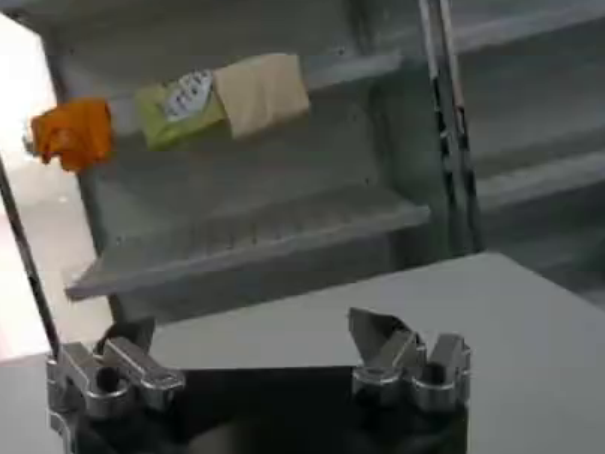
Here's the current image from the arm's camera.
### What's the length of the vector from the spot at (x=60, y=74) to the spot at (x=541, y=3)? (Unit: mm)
1445

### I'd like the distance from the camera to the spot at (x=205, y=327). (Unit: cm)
62.7

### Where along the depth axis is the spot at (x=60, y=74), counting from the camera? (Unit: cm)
143.5

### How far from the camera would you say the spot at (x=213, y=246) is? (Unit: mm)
1260

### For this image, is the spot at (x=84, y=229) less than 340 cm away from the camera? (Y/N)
Y.

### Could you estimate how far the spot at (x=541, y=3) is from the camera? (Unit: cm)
151.8

